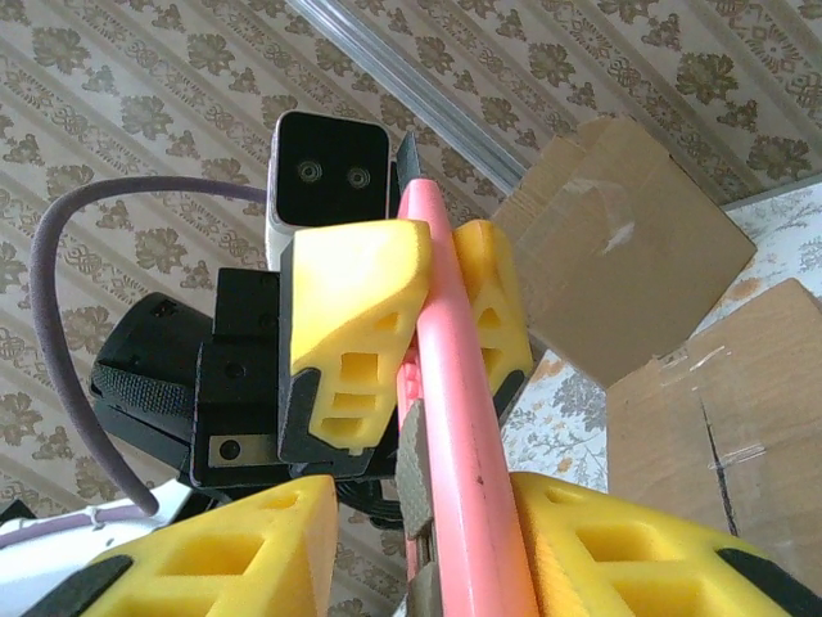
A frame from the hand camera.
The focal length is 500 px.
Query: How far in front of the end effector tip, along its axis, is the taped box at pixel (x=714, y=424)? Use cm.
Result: 13.6
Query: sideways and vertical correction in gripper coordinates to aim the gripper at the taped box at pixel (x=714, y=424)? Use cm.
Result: right: 15.4, down: 9.1
